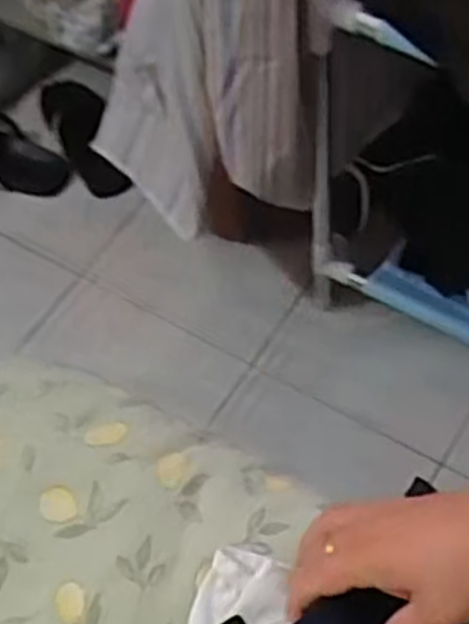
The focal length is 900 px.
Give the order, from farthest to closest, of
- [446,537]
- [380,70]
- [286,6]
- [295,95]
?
[380,70], [295,95], [286,6], [446,537]

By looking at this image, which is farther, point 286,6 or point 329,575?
point 286,6

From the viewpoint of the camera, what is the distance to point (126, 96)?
1091mm

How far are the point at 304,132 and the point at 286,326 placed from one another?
0.34m

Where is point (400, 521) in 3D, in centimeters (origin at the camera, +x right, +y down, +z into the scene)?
(8.8, 11.0, 46.2)

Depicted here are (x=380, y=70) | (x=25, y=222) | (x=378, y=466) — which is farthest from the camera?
(x=25, y=222)

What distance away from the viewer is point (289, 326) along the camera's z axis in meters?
1.24

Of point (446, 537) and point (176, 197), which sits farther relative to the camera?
point (176, 197)

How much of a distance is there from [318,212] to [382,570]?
0.69 metres

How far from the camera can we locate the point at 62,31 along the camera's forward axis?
129.4 centimetres

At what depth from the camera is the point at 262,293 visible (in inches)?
49.55

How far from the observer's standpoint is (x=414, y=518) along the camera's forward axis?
45.8cm

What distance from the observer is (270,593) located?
52.5 centimetres

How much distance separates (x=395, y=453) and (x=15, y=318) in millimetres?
552

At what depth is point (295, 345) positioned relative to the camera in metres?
1.23

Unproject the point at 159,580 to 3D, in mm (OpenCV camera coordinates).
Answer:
(-47, 165, 539)

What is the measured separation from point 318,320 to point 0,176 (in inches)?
19.99

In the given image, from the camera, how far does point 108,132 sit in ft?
3.69

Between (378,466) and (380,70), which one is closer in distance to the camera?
(380,70)

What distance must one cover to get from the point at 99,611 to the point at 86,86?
3.315ft

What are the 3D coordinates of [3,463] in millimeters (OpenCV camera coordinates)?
(-148, 97, 573)

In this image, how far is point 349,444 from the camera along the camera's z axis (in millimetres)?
1164

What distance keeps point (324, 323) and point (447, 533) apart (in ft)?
2.65
